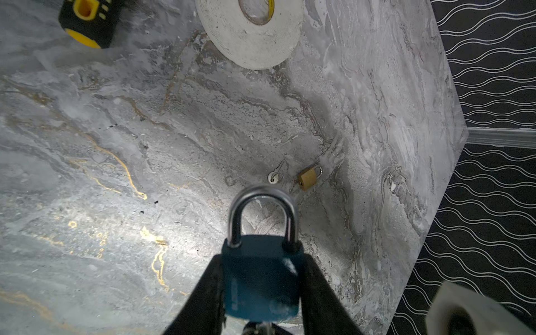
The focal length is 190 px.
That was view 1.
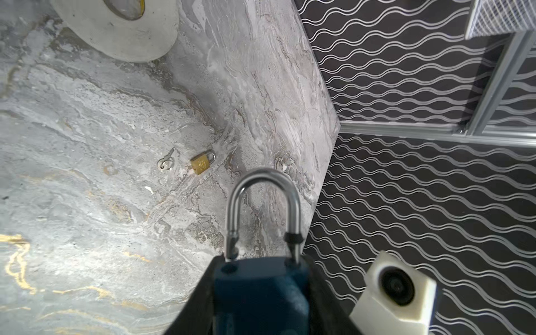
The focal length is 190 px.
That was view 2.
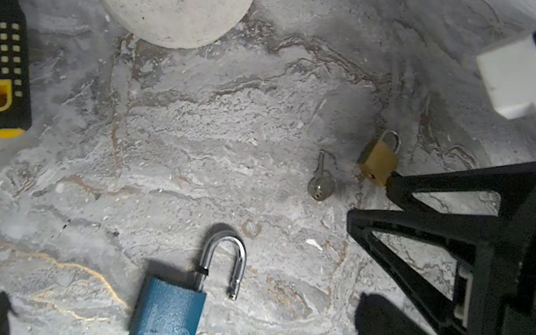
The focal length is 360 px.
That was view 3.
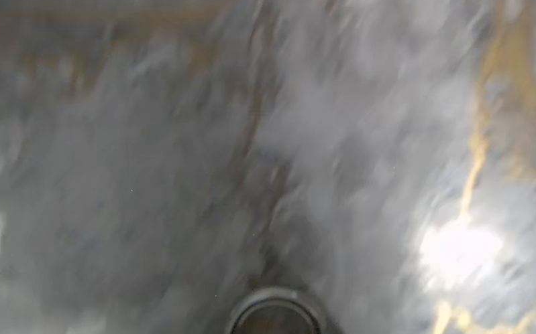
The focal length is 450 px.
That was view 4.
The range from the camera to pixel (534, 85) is 0.078 metres.
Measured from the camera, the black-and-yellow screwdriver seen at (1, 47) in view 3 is 0.149 metres away.
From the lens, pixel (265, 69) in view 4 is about 0.080 metres away.
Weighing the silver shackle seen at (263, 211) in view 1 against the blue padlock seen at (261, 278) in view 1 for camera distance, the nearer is the blue padlock.
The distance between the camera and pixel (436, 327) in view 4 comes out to 0.094 metres.
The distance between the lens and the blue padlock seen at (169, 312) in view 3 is 0.206 metres.
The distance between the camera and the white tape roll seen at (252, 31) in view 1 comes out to 0.191 metres.
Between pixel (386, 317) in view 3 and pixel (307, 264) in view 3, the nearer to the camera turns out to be pixel (386, 317) in view 3.
